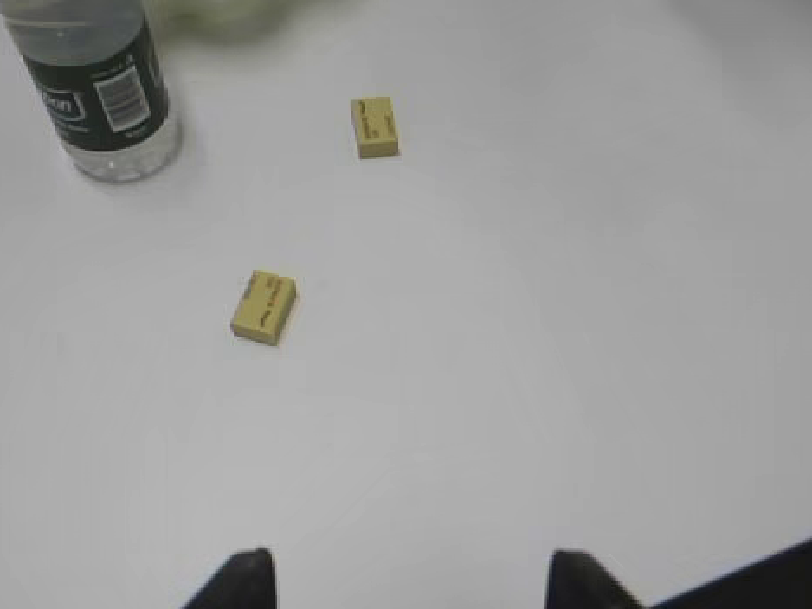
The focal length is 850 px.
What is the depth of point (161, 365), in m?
0.393
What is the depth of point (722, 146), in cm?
45.9
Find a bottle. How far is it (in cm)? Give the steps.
Position in the image: (96, 87)
Edge pixels: (42, 101), (157, 52)
Span in pixels = √((157 - 42)² + (101 - 52)²) = 125 px
Real span ≈ 5.7 cm
Distance = focal length × real span / span in pixels = 850 × 5.7 / 125 = 38.8 cm
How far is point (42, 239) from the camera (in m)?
0.426
